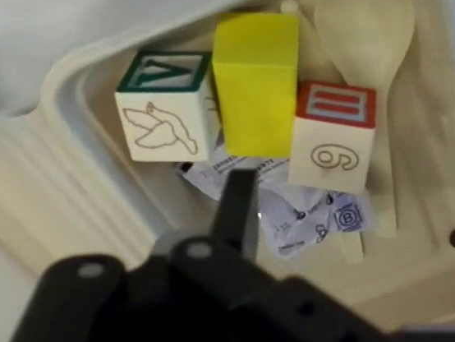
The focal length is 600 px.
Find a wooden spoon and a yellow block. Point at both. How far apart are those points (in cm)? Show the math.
Wooden spoon: pixel (365, 30), depth ≈ 22.5 cm
Yellow block: pixel (256, 85), depth ≈ 21.6 cm
Offset across the image ≈ 4.5 cm
Depth offset = 22.5 − 21.6 = 0.9 cm
Total distance = √(offset across the image² + depth offset²) = √(4.5² + 0.9²) = 4.6 cm
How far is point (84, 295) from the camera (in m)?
0.100
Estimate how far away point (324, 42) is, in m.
0.228
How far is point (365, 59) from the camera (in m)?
0.232
